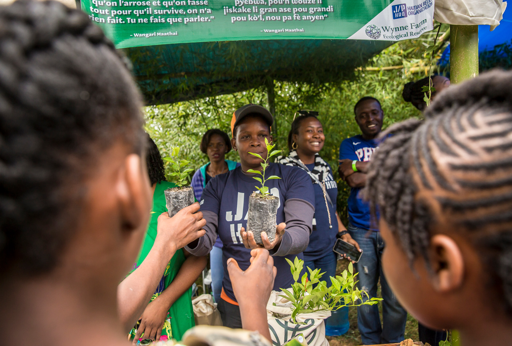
> Teleop here, how wide is the smartphone in hand so I can set the jaws in metres?
about 0.06 meters
> Measure the smartphone in hand for me, longest side. Report lengths in metres.
about 0.15 meters
> camera to the long beaded necklace at (324, 194) distance pls
Report lengths in metres.
about 1.90 meters
> So how far away from us is the black baseball cap in this picture in metres?
about 1.44 meters
